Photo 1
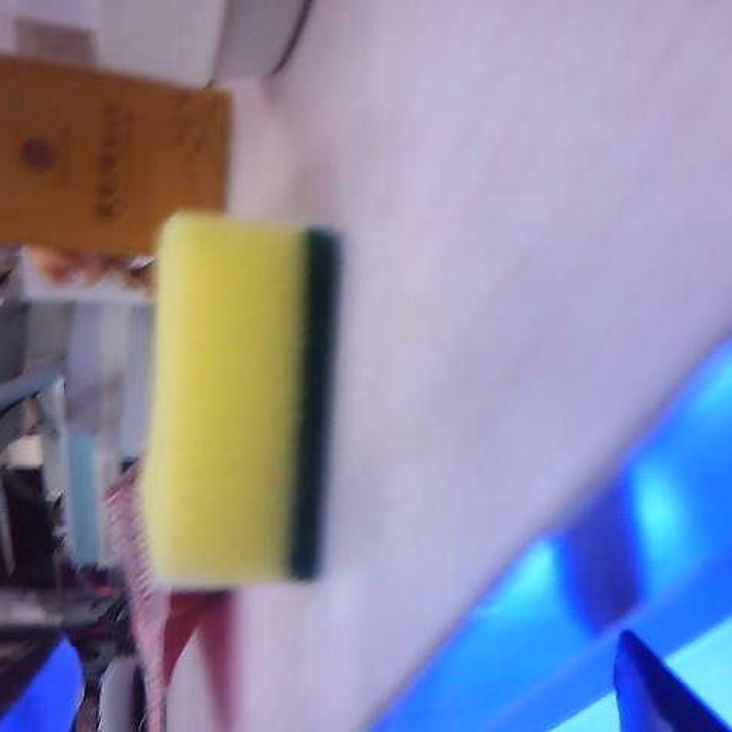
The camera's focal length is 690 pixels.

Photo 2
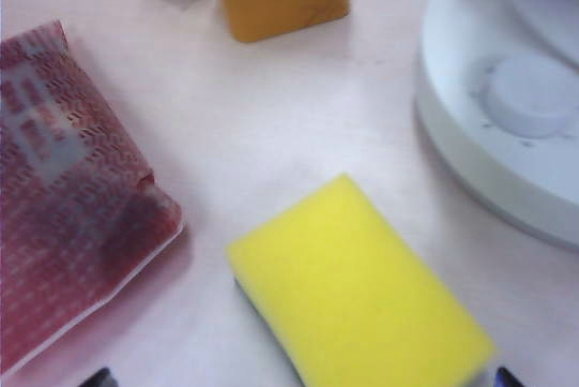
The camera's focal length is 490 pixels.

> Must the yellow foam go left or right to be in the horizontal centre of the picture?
Left.
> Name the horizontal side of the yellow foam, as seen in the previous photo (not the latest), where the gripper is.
Right.
